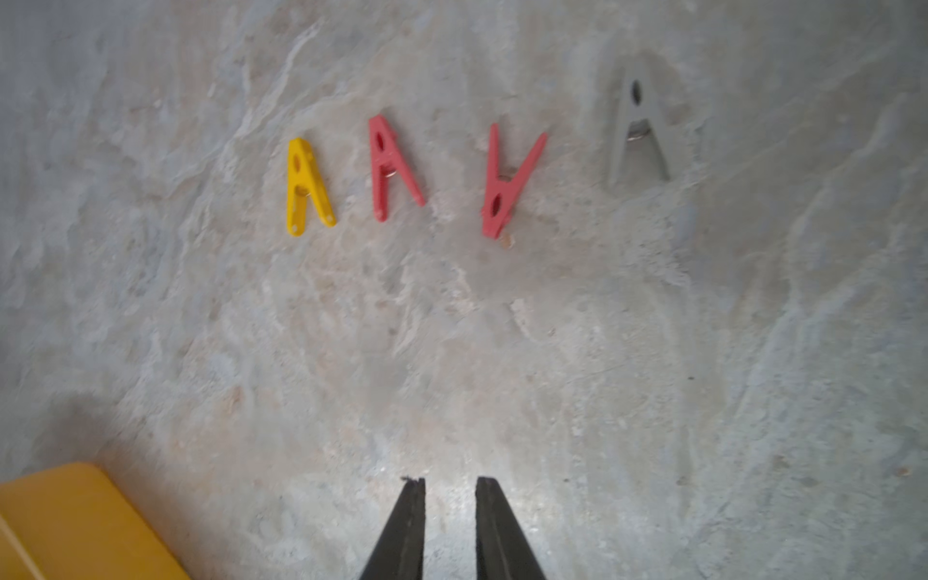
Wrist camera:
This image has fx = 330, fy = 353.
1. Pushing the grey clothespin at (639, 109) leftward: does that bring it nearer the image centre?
Yes
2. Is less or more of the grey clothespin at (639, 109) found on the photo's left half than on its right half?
Less
